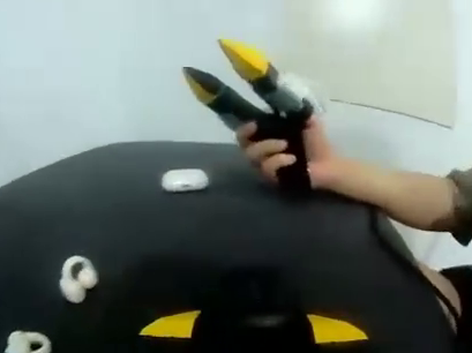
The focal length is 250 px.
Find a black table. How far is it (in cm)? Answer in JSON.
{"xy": [257, 232], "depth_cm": 21.5}
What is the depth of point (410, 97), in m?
0.561
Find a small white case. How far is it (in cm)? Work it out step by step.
Position in the image: (186, 182)
Endpoints: (160, 180), (209, 180)
Size in the image = 209 - 160 = 49 px
Actual size ≈ 6.3 cm
Distance = focal length * actual size / size in the image = 250 * 6.3 / 49 = 32.1 cm
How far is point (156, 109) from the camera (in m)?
0.661
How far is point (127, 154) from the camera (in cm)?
51.7
